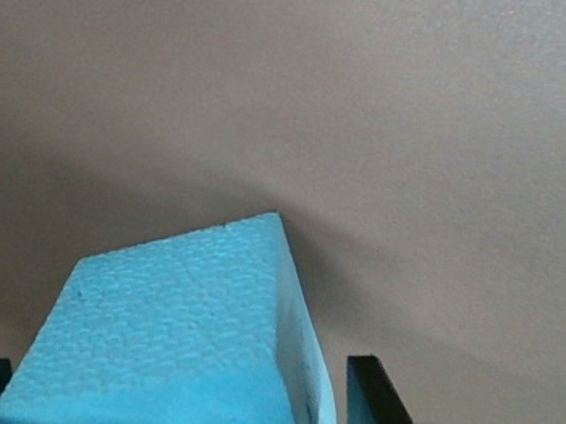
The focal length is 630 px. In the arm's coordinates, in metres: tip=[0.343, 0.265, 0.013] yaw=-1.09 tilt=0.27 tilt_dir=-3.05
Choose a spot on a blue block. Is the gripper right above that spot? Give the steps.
Blue block: at (170, 385)
Where the gripper would land: (181, 372)
Gap right in the image: about 0.006 m
Gap up in the image: about 0.034 m (measured parallel to the ground, though from here the point appears below the landing spot)
Image right, in the arm's axes = (cos(yaw), sin(yaw)) = (cos(-1.09), sin(-1.09)) = (0.462, -0.887)
Image up, in the arm's axes = (-sin(yaw), cos(yaw)) = (0.887, 0.462)
Move = gap right * image right + gap up * image up = 0.006 * (0.462, -0.887) + 0.034 * (0.887, 0.462) = (0.033, 0.010) m
New position = tip + move = (0.343, 0.265) + (0.033, 0.010) = (0.376, 0.275) m
Distance to move = sqrt(0.033^2 + 0.010^2) = 0.034 m
Lined up (within 0.02 m)? 0.034 >= 0.02, so no
